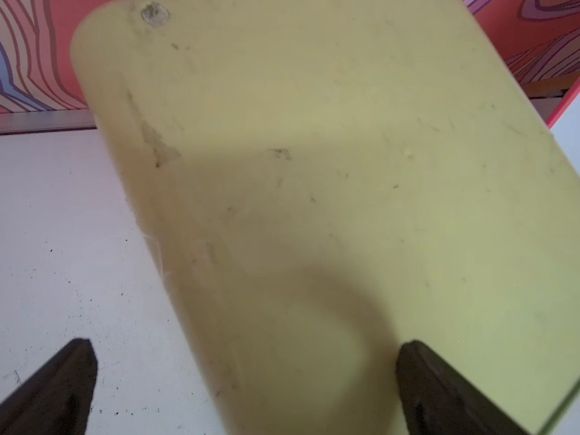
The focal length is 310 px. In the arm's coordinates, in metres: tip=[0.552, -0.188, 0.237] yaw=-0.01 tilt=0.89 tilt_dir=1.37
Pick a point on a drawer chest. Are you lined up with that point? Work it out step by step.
Drawer chest: at (337, 150)
Where the gripper would land, going straight down: (254, 358)
Gap right in the picture ~ 0.027 m
Gap up in the picture ~ 0.063 m
Picture right, in the arm's axes = (cos(yaw), sin(yaw)) = (cos(-0.01), sin(-0.01)) = (1.000, -0.010)
Picture up, in the arm's axes = (-sin(yaw), cos(yaw)) = (0.010, 1.000)
Move = gap right * picture right + gap up * picture up = 0.027 * (1.000, -0.010) + 0.063 * (0.010, 1.000) = (0.028, 0.063) m
Goal = tip + move = (0.552, -0.188) + (0.028, 0.063) = (0.580, -0.125) m
Length of the move = sqrt(0.028**2 + 0.063**2) = 0.069 m
Lined up (within 0.02 m)? 0.069 >= 0.02, so no
